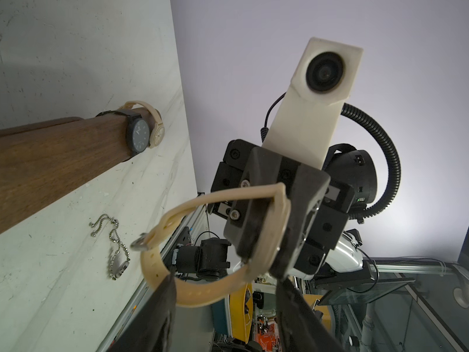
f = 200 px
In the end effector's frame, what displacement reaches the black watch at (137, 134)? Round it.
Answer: 11 centimetres to the left, then 2 centimetres up, then 17 centimetres forward
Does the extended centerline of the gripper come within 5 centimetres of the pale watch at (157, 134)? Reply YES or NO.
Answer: NO
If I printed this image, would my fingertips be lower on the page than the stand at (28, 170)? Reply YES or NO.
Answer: YES
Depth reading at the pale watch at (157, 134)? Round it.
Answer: 29 centimetres
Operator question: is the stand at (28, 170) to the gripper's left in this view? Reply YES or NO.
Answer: YES
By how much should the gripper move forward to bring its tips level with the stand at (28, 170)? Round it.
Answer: 6 centimetres
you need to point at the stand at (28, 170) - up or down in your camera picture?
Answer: up
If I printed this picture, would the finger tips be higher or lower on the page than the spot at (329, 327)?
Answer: higher
